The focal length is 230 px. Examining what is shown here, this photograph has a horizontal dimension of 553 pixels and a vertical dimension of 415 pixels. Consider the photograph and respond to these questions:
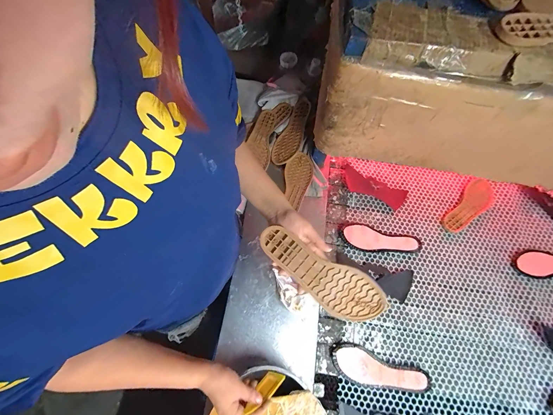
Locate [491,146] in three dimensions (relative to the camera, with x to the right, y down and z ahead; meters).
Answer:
(0.470, -0.132, 0.508)

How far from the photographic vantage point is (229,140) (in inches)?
11.45

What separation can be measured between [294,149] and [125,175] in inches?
23.18

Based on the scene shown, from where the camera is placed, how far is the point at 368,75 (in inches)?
16.93

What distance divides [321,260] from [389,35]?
391 millimetres

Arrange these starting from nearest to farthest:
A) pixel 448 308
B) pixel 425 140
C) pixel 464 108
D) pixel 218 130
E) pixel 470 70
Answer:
pixel 218 130 < pixel 470 70 < pixel 464 108 < pixel 425 140 < pixel 448 308

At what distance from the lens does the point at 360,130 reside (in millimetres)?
545

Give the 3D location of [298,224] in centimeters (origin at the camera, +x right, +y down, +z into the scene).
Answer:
(3.8, 2.9, 40.3)

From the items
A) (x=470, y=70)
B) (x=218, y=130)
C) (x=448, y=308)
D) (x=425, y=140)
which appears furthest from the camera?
(x=448, y=308)

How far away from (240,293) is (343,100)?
1.687ft

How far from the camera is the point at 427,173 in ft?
2.56

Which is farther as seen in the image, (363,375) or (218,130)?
(363,375)

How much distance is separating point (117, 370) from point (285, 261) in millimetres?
294

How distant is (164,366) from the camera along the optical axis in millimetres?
371

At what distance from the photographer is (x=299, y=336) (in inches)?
22.70

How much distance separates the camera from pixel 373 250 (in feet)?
2.22

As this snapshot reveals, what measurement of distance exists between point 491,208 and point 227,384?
0.90 m

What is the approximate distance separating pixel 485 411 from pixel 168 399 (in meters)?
1.91

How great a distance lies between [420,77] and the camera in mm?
416

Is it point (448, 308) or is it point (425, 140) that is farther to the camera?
point (448, 308)

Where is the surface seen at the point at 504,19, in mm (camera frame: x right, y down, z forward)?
(369, -303, 376)

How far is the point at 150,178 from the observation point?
204 millimetres

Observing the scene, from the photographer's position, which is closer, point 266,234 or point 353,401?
point 266,234
